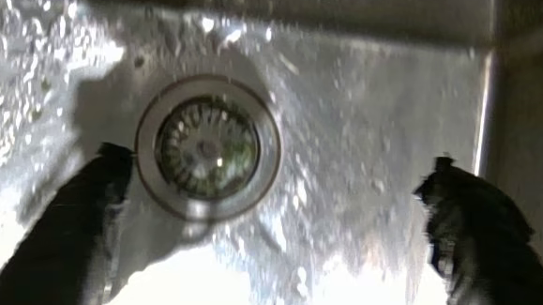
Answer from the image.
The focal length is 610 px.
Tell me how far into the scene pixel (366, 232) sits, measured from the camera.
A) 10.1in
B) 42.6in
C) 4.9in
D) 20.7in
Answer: D)
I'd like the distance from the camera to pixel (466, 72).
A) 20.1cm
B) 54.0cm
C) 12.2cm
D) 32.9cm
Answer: B)
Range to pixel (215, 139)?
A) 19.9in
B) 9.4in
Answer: A)
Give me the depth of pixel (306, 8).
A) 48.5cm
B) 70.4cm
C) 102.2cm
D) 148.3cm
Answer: A)
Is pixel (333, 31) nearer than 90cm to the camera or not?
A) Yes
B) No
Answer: A)
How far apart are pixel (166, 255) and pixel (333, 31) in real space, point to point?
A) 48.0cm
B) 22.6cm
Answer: B)
